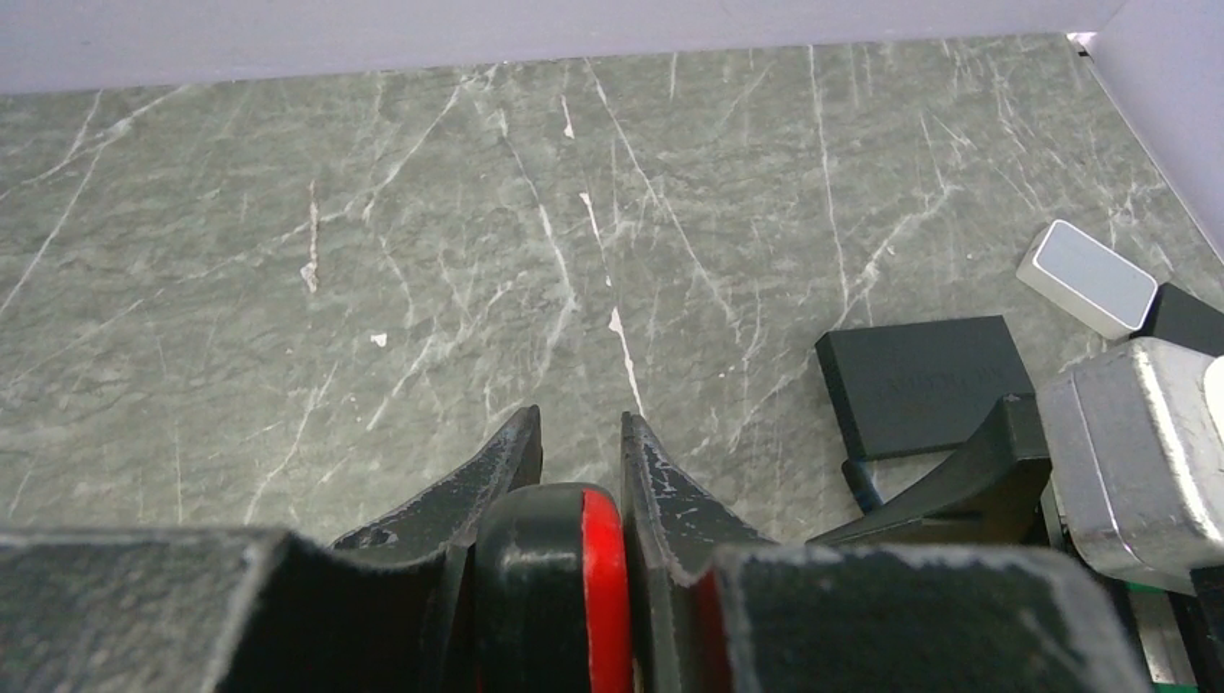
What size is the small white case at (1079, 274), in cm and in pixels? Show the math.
Real span ≈ 10.9 cm
Edge pixels: (1034, 244), (1144, 317)
Span in the image = √((1144 − 1034)² + (317 − 244)²) = 132 px
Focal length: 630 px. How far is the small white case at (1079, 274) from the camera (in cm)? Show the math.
Depth = focal length × real span / span in the image = 630 × 10.9 / 132 = 52.0 cm
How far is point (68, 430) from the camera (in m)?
0.408
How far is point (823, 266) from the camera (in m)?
0.537
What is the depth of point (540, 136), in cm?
55.5
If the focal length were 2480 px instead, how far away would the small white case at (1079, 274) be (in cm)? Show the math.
Depth = focal length × real span / span in the image = 2480 × 10.9 / 132 = 204.8 cm
